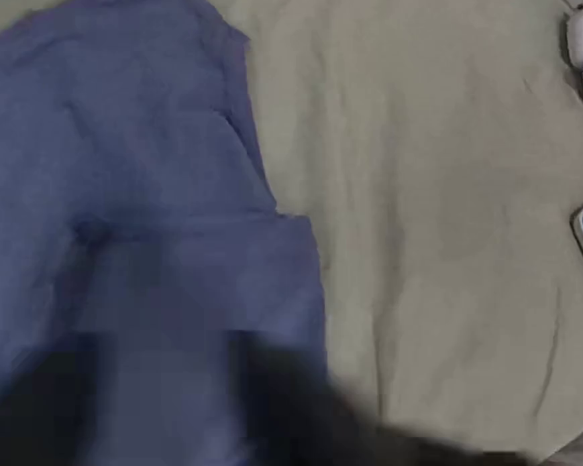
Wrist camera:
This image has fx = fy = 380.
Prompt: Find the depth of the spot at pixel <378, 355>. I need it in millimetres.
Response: Approx. 206 millimetres

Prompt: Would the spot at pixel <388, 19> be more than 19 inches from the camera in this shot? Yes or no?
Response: No

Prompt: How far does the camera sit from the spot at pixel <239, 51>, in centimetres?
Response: Approx. 29.8 centimetres

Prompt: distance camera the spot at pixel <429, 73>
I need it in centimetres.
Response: Approx. 30.0 centimetres

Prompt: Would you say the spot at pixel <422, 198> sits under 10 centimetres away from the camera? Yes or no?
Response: No

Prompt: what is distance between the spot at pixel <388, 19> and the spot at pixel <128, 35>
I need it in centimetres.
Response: Approx. 25.5 centimetres

